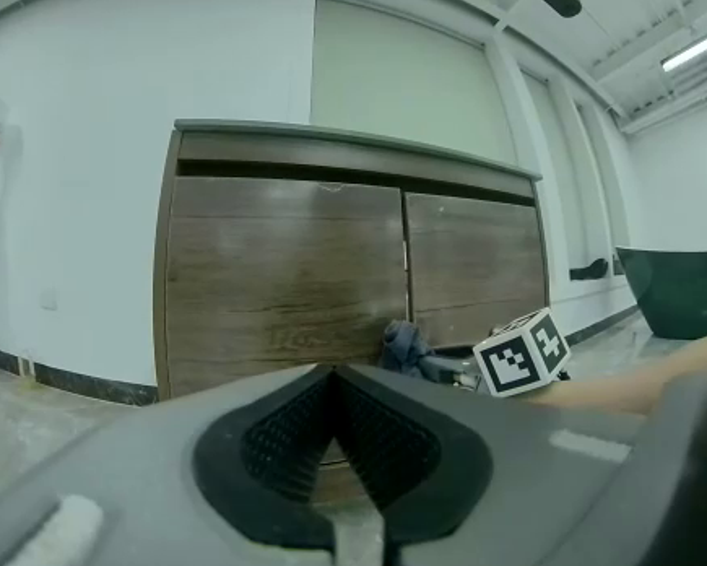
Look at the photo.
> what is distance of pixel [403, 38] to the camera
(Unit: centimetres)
123.5 centimetres
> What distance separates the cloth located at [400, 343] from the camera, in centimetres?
34.4 centimetres
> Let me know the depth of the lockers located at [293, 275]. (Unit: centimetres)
33.5 centimetres
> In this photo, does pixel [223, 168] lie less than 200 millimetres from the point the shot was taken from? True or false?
false
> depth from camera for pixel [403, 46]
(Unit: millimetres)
1236 millimetres
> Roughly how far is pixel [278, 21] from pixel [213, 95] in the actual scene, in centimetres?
60.6 centimetres
